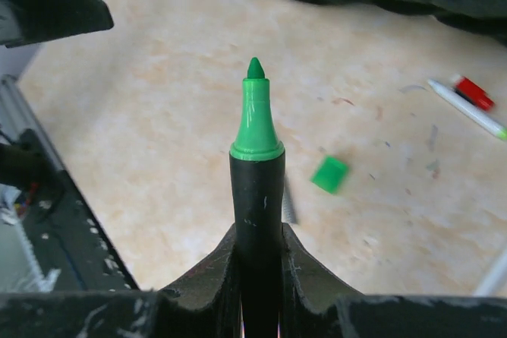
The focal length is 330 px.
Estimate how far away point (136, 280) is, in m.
0.404
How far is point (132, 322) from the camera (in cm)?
3.3
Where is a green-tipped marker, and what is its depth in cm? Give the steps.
Pixel: (256, 152)
Edges: (234, 208), (281, 208)
Span in the image = 281 - 234 = 47 px
Actual span ≈ 1.4 cm
Distance = focal length * actual span / span in the image = 330 * 1.4 / 47 = 9.8 cm
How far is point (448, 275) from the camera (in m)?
0.262
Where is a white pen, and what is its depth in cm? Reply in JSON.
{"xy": [455, 100], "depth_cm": 28.5}
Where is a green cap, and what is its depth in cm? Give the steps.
Pixel: (331, 174)
Edges: (322, 187), (339, 161)
Span in the image = sqrt((339 - 322)^2 + (187 - 161)^2) = 31 px
Actual span ≈ 3.1 cm
Distance = focal length * actual span / span in the image = 330 * 3.1 / 31 = 33.0 cm
